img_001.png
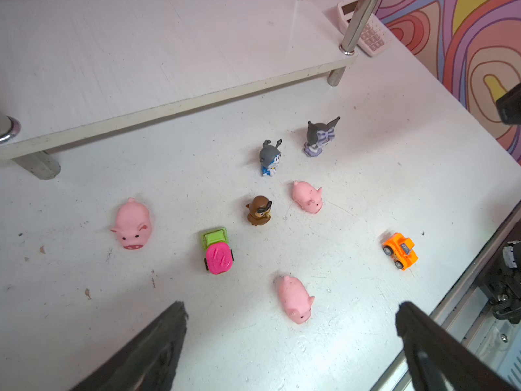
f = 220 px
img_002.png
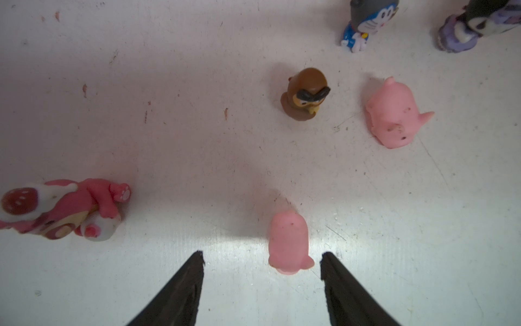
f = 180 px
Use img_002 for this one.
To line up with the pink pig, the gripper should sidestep right.
